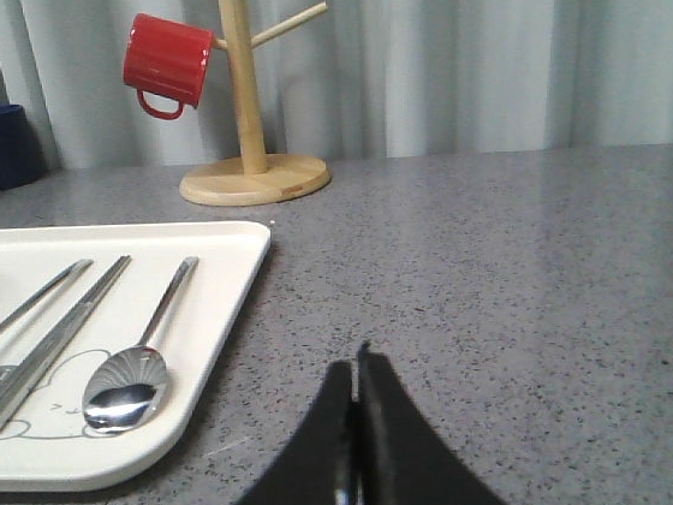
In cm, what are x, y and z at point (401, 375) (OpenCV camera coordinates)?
(3.2, 5.9, 28.7)

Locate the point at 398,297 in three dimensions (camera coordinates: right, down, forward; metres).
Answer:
(0.038, 0.027, 0.359)

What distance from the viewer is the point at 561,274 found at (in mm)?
374

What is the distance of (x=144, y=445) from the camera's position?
0.770 feet

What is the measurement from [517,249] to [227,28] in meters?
0.328

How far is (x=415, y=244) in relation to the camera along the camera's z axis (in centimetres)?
43.3

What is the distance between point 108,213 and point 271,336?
29.0 cm

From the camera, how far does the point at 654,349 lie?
0.959 feet

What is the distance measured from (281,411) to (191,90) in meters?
0.348

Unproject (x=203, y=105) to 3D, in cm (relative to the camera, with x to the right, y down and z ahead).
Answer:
(-15.0, -16.6, 67.0)

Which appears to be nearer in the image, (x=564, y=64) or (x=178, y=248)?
(x=178, y=248)

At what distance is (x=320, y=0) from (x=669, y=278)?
436 millimetres

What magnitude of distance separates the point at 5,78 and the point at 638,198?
67.7 cm

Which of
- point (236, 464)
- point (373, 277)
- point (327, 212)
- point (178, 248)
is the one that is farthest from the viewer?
point (327, 212)

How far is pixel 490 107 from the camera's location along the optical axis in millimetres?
648

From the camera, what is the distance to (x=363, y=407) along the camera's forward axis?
9.4cm

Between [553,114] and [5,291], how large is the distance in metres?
0.545

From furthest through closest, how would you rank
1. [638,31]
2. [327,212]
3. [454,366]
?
[638,31], [327,212], [454,366]

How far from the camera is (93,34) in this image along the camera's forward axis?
0.663 meters

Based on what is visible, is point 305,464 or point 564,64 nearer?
point 305,464

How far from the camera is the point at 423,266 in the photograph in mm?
398

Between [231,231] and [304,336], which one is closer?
[304,336]

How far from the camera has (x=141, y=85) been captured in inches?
20.86
